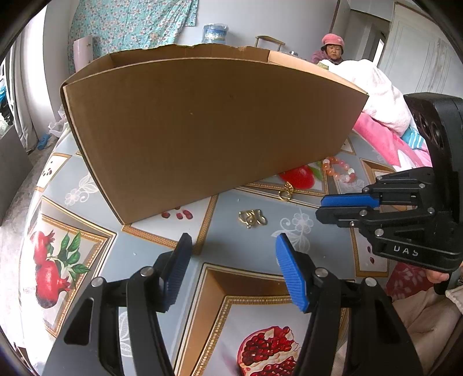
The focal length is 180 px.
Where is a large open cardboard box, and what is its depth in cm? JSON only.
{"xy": [202, 130], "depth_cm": 9.5}
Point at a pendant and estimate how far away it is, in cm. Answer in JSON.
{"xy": [286, 192], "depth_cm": 17.1}
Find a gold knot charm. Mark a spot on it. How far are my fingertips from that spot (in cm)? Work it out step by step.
Where the fingertips would meet: at (231, 241), depth ≈ 13.1 cm
Gold knot charm: at (252, 218), depth ≈ 14.7 cm
Ahead = object depth - fingertip depth = 14.7 - 13.1 = 1.6 cm
Right of the fingertips ≈ 1.8 cm
Down from the fingertips ≈ -1.5 cm
Straight-line distance = √(ahead² + right² + down²) = √(1.6² + 1.8² + (-1.5)²) = 2.8 cm
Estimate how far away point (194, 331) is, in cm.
8.6
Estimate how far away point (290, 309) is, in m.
0.102
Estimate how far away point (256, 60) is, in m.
0.268
